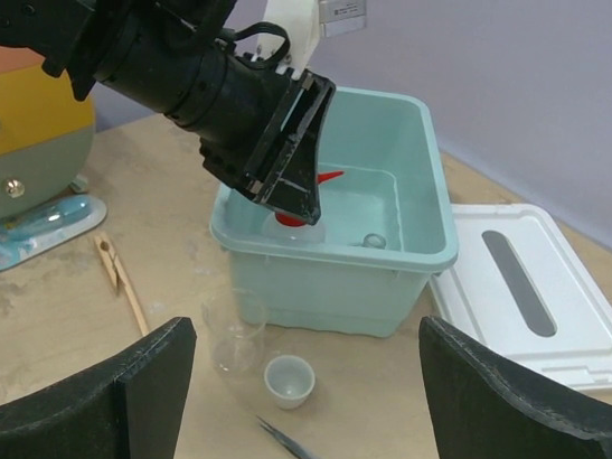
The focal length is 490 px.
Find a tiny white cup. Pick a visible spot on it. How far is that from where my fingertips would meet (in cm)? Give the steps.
Where the fingertips would meet: at (306, 326), depth ~ 15.0 cm
Tiny white cup: at (290, 374), depth ~ 45.2 cm
Forward = object depth - fingertip depth = 45.2 - 15.0 = 30.2 cm
Right of the fingertips ~ -1.8 cm
Down from the fingertips ~ 7.5 cm
Total distance = sqrt(forward**2 + right**2 + down**2) = sqrt(30.2**2 + (-1.8)**2 + 7.5**2) = 31.2 cm
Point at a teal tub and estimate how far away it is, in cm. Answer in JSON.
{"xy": [336, 286], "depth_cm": 44.1}
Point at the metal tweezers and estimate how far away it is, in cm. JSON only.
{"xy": [290, 445], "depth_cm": 43.0}
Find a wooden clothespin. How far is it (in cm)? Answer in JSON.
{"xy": [115, 271], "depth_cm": 53.3}
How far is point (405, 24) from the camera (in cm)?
76.3
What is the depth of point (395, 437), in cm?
44.9
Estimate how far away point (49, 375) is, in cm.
45.4
